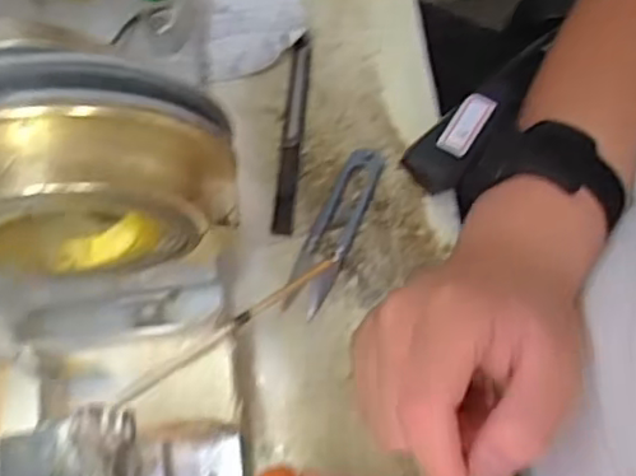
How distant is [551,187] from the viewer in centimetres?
37.8

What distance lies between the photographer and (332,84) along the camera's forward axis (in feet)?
1.493

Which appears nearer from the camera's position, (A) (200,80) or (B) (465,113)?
(B) (465,113)

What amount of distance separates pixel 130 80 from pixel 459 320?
15.0cm

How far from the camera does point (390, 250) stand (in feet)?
1.396

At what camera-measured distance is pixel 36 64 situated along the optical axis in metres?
0.240

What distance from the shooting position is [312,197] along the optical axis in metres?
0.436

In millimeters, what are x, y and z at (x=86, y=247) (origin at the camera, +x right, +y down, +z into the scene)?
(-91, 4, 307)

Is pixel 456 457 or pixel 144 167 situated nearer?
pixel 144 167

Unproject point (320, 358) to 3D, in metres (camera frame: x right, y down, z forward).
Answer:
(0.001, 0.063, 0.408)

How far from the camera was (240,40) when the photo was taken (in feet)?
1.528

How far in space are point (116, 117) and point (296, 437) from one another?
0.686 feet

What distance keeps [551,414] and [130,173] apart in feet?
0.606

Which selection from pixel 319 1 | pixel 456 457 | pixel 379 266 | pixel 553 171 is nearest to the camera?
pixel 456 457

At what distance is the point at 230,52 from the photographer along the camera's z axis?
465 millimetres

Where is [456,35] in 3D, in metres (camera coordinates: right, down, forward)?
(0.103, -0.151, 0.582)

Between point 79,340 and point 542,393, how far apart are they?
0.219m

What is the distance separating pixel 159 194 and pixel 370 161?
19.6 centimetres

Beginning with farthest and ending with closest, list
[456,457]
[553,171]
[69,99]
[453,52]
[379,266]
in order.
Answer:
[453,52]
[379,266]
[553,171]
[456,457]
[69,99]

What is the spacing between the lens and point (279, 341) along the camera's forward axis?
41.0cm

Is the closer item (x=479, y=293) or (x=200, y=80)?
(x=479, y=293)

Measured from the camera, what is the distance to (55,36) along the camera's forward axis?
24.4 centimetres

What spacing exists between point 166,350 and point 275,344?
0.058 metres
